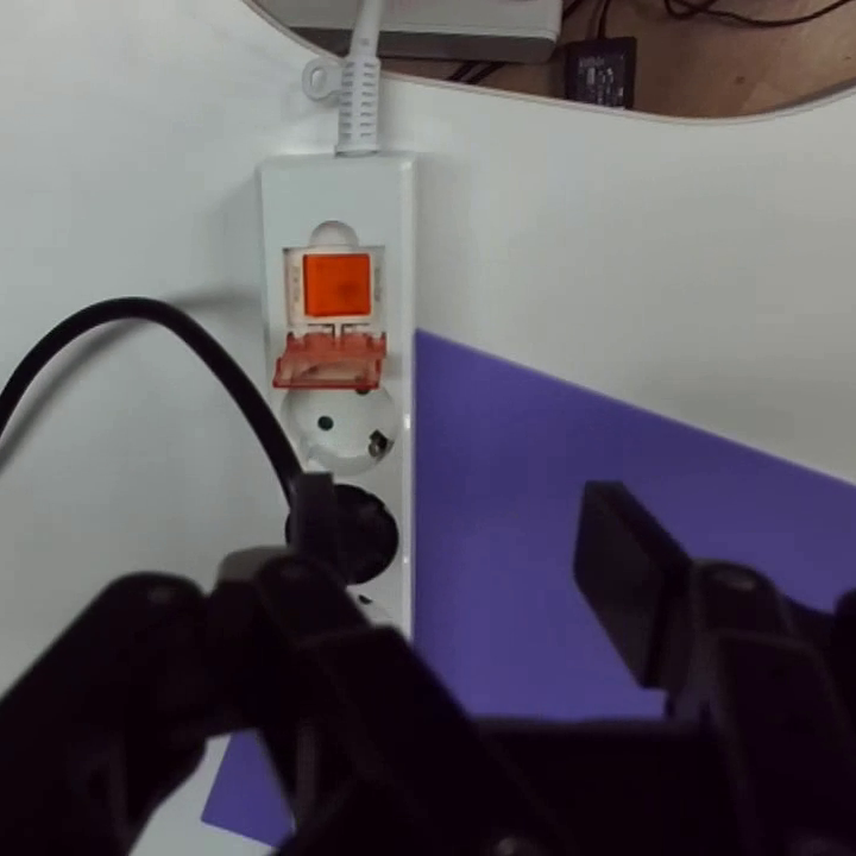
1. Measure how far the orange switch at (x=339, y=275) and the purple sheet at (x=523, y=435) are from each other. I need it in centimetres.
10.3cm
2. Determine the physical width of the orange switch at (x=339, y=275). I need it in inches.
0.8in
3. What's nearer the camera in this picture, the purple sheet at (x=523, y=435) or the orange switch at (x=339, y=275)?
the orange switch
